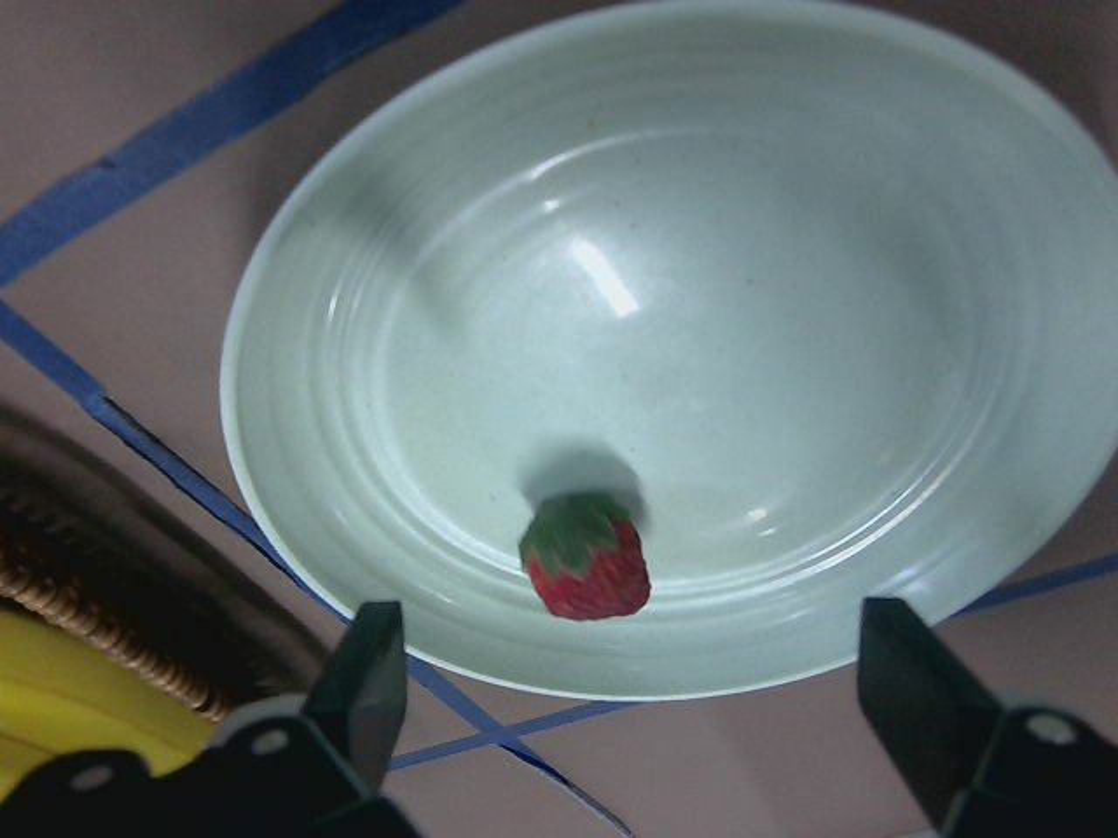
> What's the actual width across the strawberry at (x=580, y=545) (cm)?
3.2 cm.
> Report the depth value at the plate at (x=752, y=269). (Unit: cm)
17.0 cm.
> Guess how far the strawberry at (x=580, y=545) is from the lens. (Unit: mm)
211 mm.
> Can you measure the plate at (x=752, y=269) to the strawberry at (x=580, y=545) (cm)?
8.4 cm.
